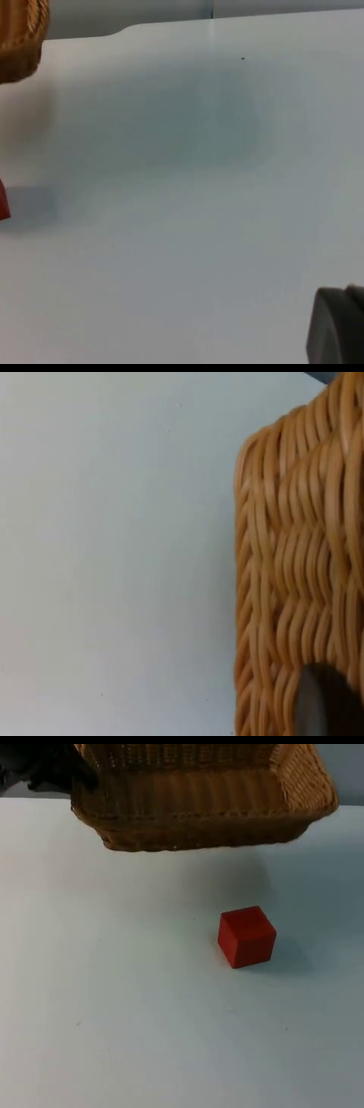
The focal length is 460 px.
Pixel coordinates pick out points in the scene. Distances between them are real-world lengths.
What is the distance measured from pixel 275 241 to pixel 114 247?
6.39 inches

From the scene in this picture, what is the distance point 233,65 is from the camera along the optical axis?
66.8cm

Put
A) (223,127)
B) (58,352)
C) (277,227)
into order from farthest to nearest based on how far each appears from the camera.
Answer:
(223,127) → (277,227) → (58,352)

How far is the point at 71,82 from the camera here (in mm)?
652

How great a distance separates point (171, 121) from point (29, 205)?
0.20 m

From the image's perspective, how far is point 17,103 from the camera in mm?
625

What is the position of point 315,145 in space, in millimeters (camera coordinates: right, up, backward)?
(157, 43, -554)

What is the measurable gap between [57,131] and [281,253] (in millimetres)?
316

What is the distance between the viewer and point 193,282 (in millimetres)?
435

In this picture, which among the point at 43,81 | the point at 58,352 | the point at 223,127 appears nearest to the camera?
the point at 58,352

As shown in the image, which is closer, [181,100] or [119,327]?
[119,327]

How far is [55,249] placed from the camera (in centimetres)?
46.4

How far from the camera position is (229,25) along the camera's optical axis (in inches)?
29.06

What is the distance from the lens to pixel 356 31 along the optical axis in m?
0.71

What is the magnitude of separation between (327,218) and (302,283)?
85 millimetres

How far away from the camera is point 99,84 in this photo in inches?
25.45

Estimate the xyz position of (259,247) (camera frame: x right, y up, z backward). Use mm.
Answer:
(77, -65, -459)

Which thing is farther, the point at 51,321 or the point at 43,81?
the point at 43,81

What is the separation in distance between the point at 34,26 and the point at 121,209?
199 millimetres

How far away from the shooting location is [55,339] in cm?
40.1

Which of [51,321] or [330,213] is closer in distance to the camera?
[51,321]

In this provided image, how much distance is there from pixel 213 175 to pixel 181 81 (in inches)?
7.16

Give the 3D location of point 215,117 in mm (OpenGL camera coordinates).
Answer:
(42, 82, -593)
